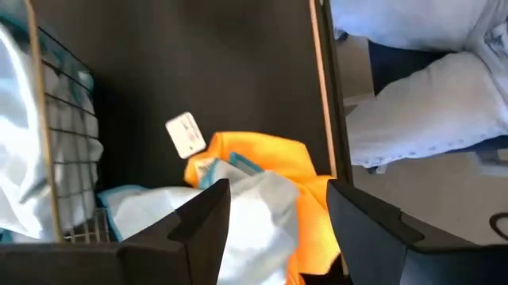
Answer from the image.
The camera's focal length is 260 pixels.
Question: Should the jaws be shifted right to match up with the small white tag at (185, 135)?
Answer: nope

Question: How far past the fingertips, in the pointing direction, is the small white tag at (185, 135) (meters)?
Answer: 0.207 meters forward.

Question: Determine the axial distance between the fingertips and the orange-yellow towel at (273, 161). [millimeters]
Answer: About 186 millimeters, forward only.

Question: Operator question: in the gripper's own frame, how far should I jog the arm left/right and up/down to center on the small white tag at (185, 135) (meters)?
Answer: The gripper should go 0.099 meters left and 0.043 meters down.

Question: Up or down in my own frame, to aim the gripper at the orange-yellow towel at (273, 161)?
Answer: It's down in the gripper's frame.

